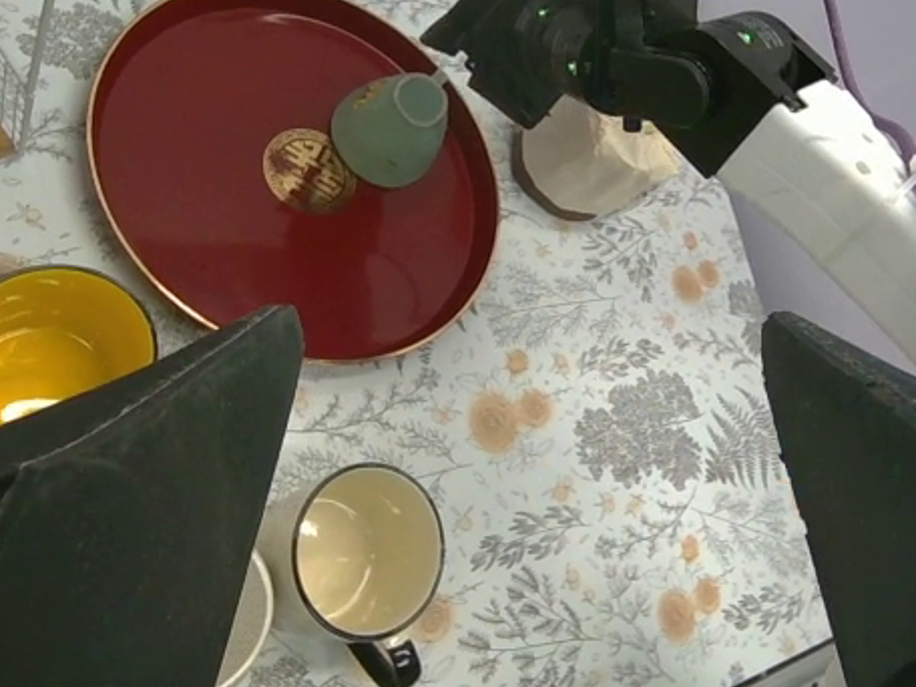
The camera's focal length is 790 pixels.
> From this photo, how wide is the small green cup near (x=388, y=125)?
0.085 metres
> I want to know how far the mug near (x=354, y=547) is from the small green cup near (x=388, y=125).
0.287 metres
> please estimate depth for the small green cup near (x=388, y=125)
0.576 metres
